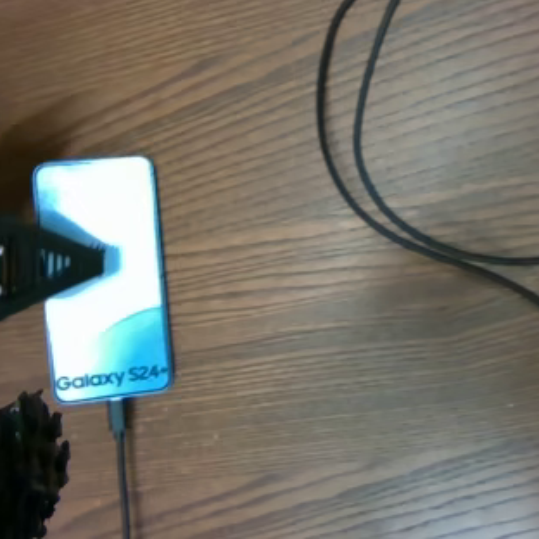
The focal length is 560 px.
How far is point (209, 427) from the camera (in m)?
0.380
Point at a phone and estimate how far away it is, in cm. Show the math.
Pixel: (107, 322)
Edges: (92, 159), (114, 397)
Apparent size = √((114 − 92)² + (397 − 159)²) = 239 px
True size ≈ 16.2 cm
Depth = focal length × true size ÷ apparent size = 560 × 16.2 ÷ 239 = 38.0 cm
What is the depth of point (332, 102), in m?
0.366
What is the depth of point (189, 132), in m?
0.381
